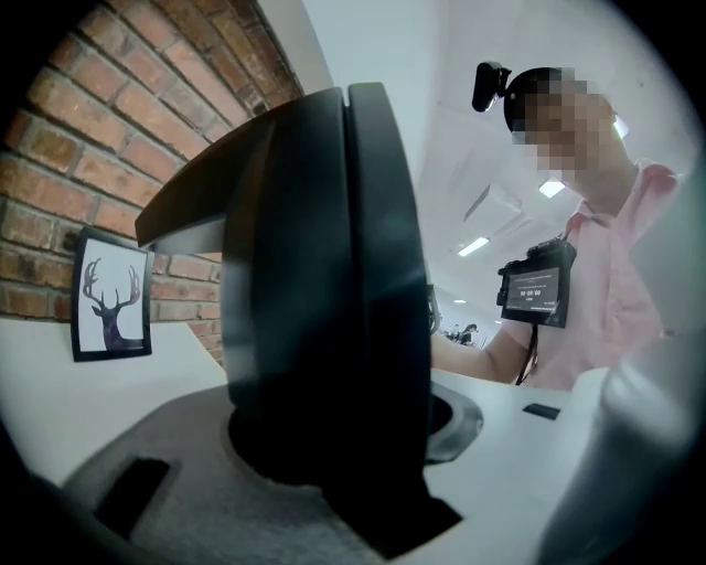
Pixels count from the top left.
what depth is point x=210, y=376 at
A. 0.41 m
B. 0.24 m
B
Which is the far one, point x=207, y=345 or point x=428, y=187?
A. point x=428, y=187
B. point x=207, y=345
A
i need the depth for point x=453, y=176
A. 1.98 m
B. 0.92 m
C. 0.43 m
A
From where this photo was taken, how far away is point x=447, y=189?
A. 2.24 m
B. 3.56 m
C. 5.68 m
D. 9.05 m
A
